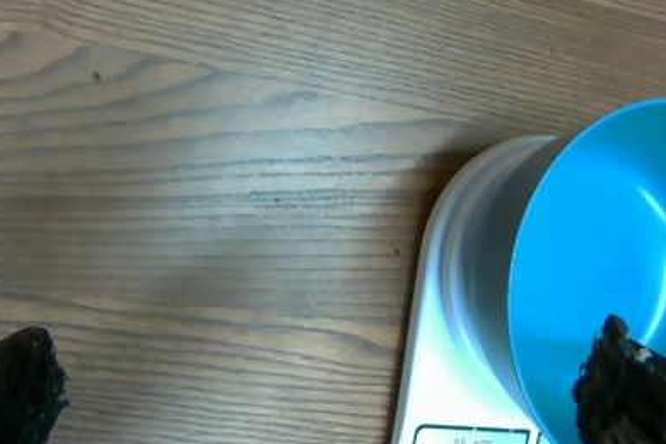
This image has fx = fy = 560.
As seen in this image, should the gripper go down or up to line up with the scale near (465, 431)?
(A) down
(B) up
A
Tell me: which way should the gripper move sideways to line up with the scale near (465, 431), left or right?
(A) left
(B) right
B
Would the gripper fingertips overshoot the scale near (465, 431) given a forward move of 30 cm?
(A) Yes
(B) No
A
